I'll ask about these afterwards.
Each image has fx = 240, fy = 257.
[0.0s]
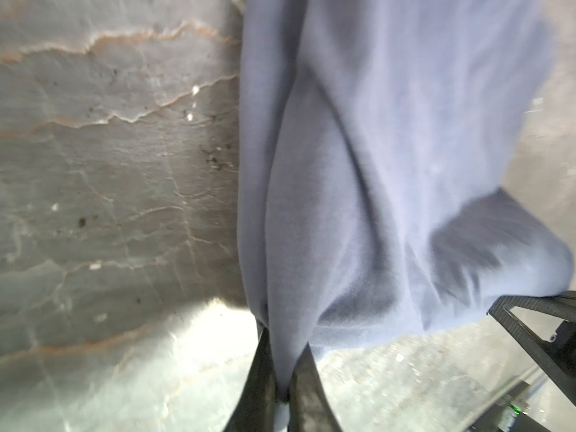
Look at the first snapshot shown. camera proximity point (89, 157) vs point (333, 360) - point (89, 157)
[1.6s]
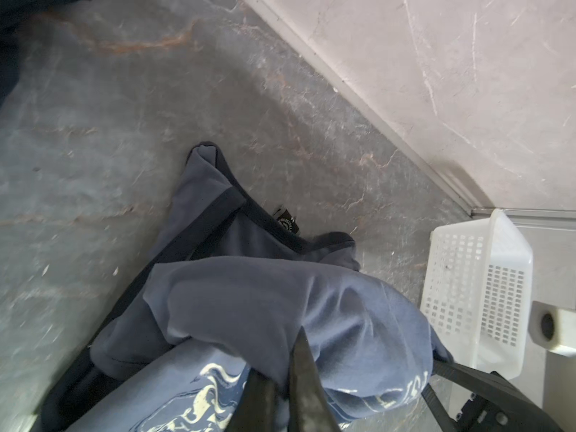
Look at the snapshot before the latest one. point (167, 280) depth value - 0.10 meters
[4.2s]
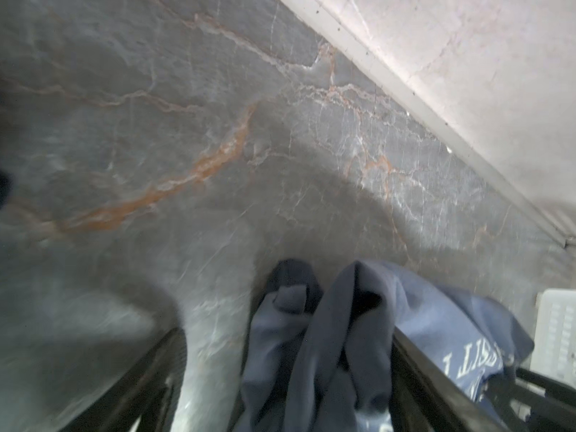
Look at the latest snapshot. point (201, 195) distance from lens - 0.10 meters
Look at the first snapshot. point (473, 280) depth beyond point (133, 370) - 0.07 meters
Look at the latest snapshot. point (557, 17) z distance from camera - 0.12 meters
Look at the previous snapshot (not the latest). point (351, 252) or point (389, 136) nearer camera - point (351, 252)
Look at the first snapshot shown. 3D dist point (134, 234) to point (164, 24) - 0.07 meters
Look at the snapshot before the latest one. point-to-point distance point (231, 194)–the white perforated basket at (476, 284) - 0.40 meters
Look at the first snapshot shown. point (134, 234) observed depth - 0.09 meters
